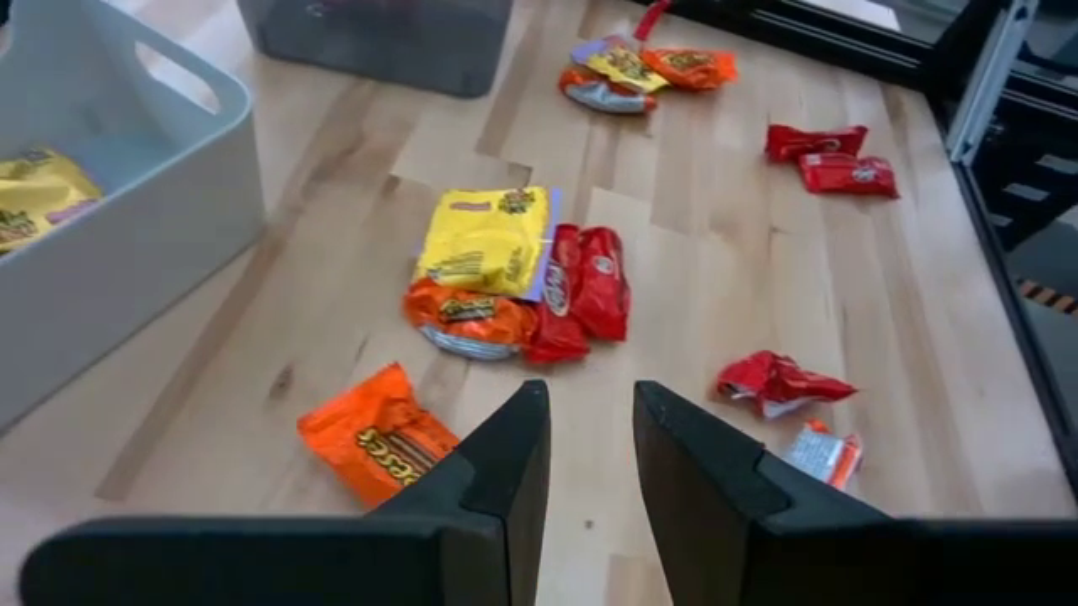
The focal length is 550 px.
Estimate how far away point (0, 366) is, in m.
0.207
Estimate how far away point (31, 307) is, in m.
0.203
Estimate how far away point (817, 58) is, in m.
0.555
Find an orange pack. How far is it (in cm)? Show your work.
Location: (373, 435)
Opposite edges: (334, 468), (416, 404)
Size in pixels = √((416 - 334)² + (468 - 404)²) = 104 px
Real size ≈ 4.5 cm
Depth = focal length × real size / size in pixels = 550 × 4.5 / 104 = 23.8 cm
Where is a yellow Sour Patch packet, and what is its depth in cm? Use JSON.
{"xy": [480, 255], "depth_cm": 29.8}
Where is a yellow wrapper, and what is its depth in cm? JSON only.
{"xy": [46, 191], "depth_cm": 26.8}
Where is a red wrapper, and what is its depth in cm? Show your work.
Location: (765, 377)
Opposite edges: (771, 418), (796, 363)
Size in pixels = √((796 - 771)² + (418 - 363)²) = 60 px
Real size ≈ 3.4 cm
Depth = focal length × real size / size in pixels = 550 × 3.4 / 60 = 31.2 cm
